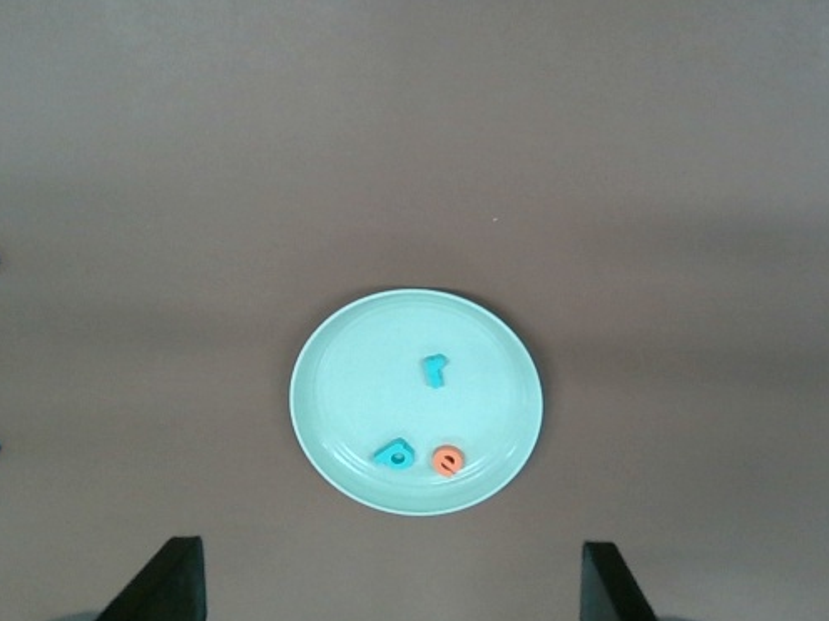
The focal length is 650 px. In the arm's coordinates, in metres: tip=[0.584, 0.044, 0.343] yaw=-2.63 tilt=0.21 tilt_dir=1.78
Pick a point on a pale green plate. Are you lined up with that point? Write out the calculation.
Pale green plate: at (350, 389)
Spot straight below the gripper: (451, 259)
Offset right in the image ≈ -0.083 m
Offset up in the image ≈ -0.109 m
Image right, in the arm's axes = (cos(yaw), sin(yaw)) = (cos(-2.63), sin(-2.63)) = (-0.872, -0.490)
Image up, in the arm's axes = (-sin(yaw), cos(yaw)) = (0.490, -0.872)
Move = offset right × image right + offset up × image up = -0.083 × (-0.872, -0.490) + (-0.109) × (0.490, -0.872) = (0.019, 0.136) m
New position = tip + move = (0.584, 0.044) + (0.019, 0.136) = (0.603, 0.180) m
Distance to move = √(0.019² + 0.136²) = 0.137 m
Lined up (within 0.02 m)? 0.137 ≥ 0.02, so no
